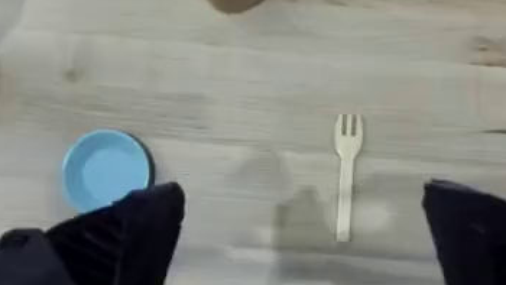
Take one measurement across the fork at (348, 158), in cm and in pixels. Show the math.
True size: about 11.1 cm
Edge pixels: (348, 115), (348, 239)
Size in the image = 239 - 115 = 124 px
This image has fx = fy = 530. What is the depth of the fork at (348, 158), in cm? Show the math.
Depth = focal length * true size / size in the image = 530 * 11.1 / 124 = 47.4 cm
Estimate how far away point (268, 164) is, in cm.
47.6
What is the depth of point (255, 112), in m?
0.48
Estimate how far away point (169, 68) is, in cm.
48.6
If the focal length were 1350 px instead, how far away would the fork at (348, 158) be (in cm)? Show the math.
Depth = focal length * true size / size in the image = 1350 * 11.1 / 124 = 120.8 cm
